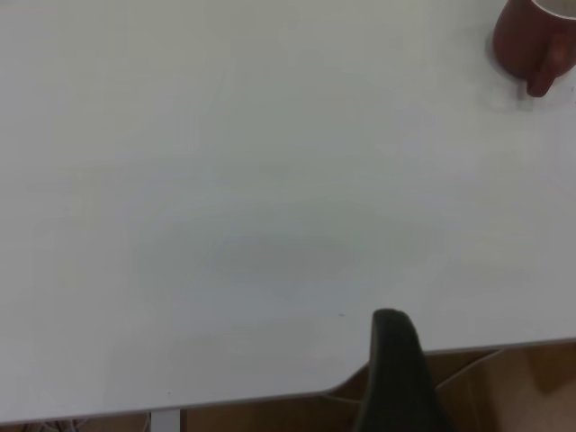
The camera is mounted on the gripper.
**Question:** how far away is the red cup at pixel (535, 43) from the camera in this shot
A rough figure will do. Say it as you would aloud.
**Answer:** twenty-one inches

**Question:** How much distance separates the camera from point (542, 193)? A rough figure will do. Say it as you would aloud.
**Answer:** twenty-one inches

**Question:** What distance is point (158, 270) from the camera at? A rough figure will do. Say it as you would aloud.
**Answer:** nineteen inches

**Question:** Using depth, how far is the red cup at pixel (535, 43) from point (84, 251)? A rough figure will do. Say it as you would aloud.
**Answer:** eighteen inches

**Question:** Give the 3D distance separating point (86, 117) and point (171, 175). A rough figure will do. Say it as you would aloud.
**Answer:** four inches

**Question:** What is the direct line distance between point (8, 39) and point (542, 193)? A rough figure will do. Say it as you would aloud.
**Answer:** twenty-three inches

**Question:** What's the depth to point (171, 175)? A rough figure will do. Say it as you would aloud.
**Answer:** twenty-one inches

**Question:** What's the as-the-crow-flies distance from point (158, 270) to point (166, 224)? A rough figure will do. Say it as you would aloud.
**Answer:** two inches

